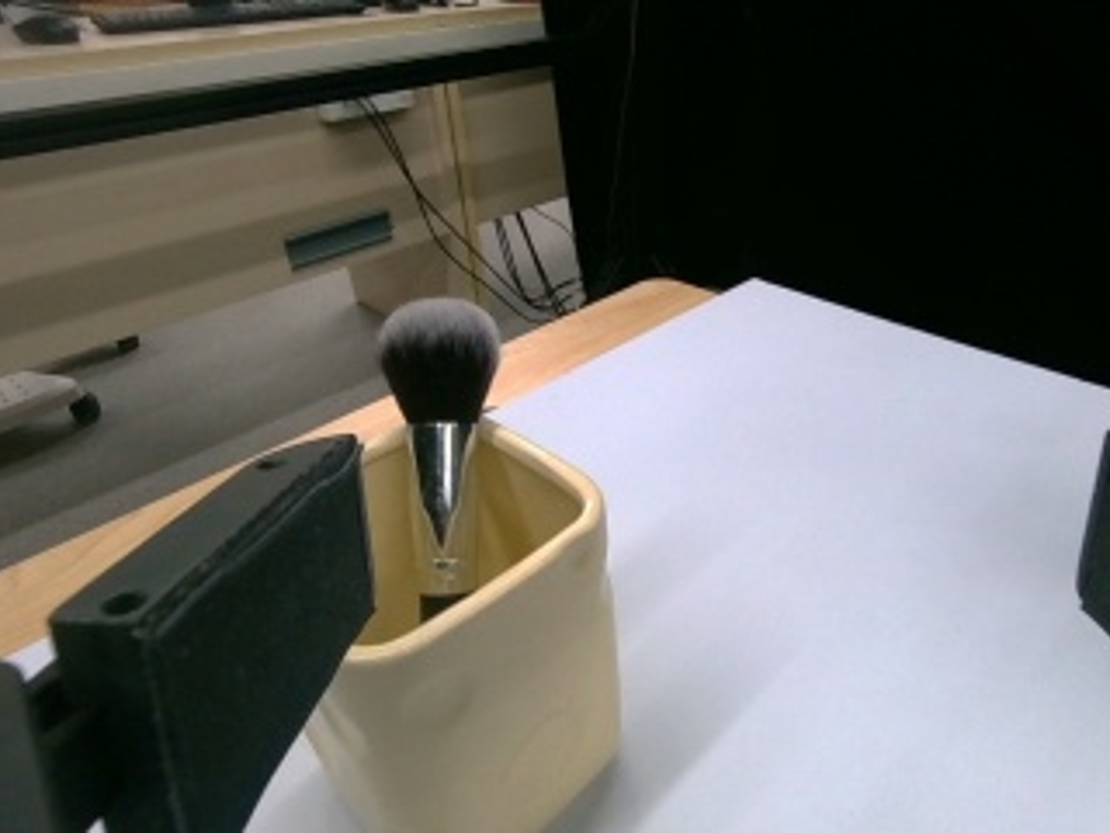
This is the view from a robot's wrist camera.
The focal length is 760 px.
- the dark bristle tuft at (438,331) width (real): 32 mm.
